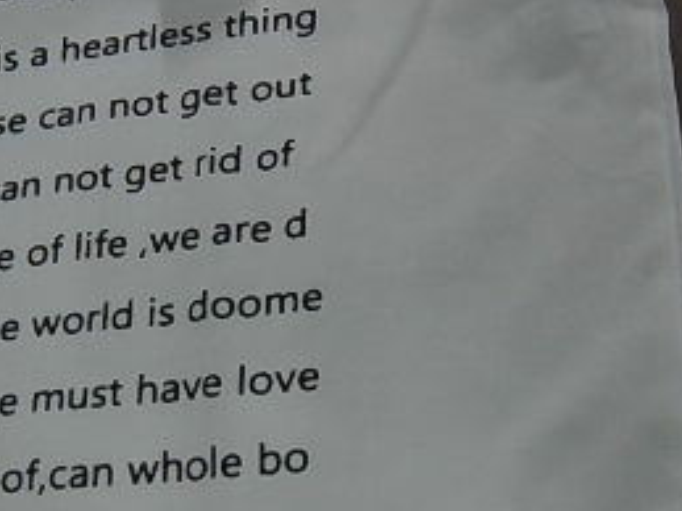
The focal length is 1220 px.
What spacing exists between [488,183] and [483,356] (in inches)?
1.97

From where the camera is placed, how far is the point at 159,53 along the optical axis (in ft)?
1.25

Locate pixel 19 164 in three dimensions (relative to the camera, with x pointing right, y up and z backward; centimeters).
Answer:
(-9.8, 2.7, -38.0)

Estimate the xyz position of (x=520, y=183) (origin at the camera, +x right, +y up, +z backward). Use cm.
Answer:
(4.9, 2.0, -33.4)

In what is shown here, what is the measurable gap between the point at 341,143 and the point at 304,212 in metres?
0.02

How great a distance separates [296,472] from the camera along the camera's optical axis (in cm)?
32.1

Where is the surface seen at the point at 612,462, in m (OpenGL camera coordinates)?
(0.068, -0.052, -0.300)

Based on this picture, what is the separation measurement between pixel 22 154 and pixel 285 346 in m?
0.11

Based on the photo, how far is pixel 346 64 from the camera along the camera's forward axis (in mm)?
362

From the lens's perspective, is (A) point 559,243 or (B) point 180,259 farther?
(B) point 180,259

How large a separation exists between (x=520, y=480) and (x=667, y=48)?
4.98 inches

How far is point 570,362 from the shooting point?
312mm

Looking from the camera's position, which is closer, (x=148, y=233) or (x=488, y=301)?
(x=488, y=301)

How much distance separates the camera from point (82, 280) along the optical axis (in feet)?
1.18

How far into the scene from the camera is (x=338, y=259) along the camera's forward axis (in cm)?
34.0

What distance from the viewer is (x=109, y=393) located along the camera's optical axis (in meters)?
0.34

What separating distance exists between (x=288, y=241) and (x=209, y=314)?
3.0cm

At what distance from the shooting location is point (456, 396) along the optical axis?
317 millimetres

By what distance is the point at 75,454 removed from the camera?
340mm

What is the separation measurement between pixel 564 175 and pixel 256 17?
0.361 feet
